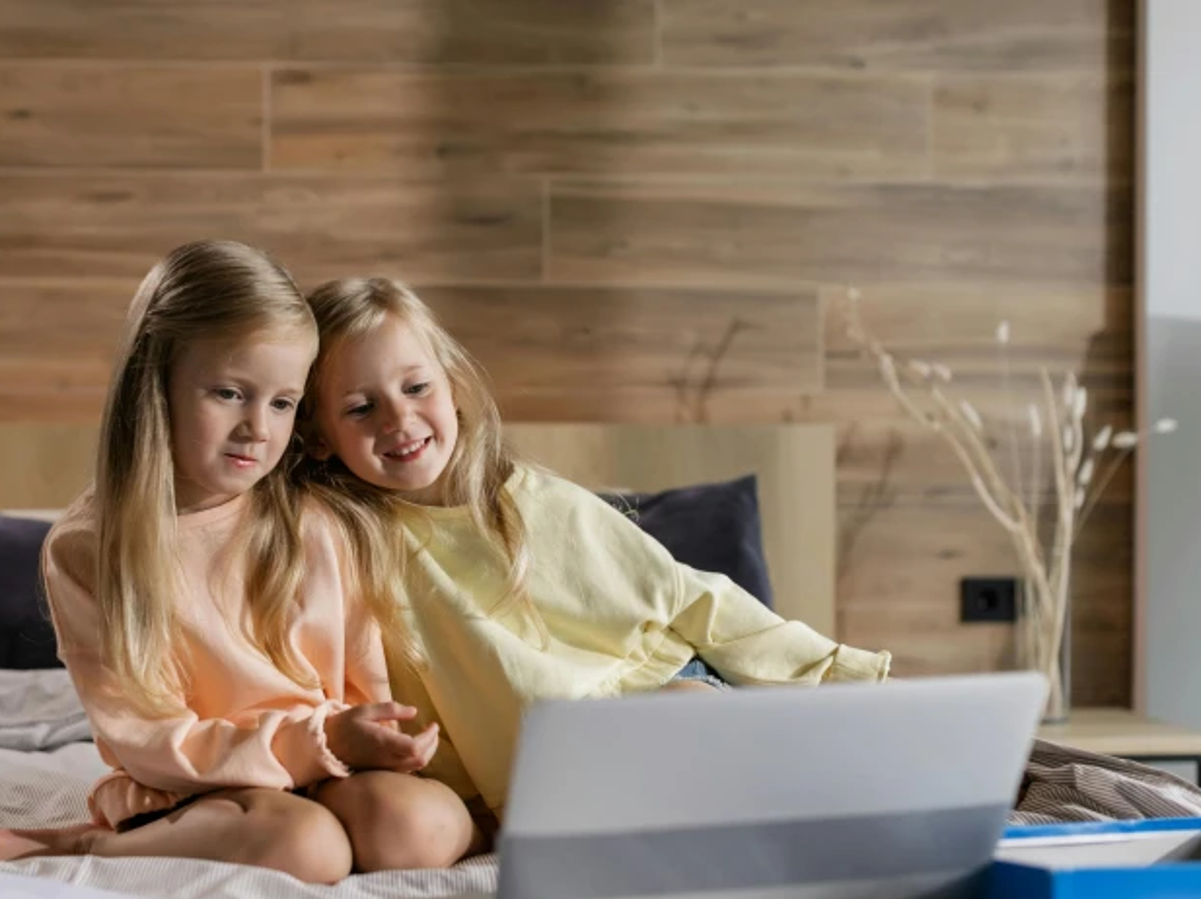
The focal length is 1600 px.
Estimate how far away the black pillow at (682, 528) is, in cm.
236.5
